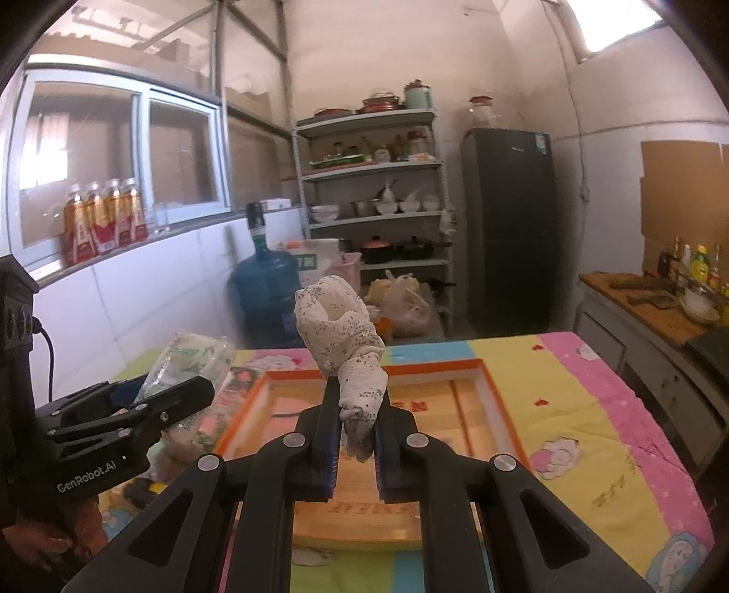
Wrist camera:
Estimate depth: the point at 322,163. Report lengths in cm. Answer: 173.5 centimetres.
Estimate depth: the point at 122,249. Report lengths in cm. Answer: 50.7 centimetres.
Estimate depth: the point at 464,381. Report lengths in cm. Answer: 34.2 centimetres.
Estimate depth: the point at 160,505. Report lengths in cm. Answer: 4.2 centimetres.
Estimate depth: the point at 359,434. Report lengths in cm. Answer: 8.8 centimetres.
Estimate depth: the point at 538,234. Report lengths in cm. Answer: 150.5 centimetres.
need distance the point at 322,163 to the point at 464,381
Report lengths in cm. Answer: 182.3 centimetres.
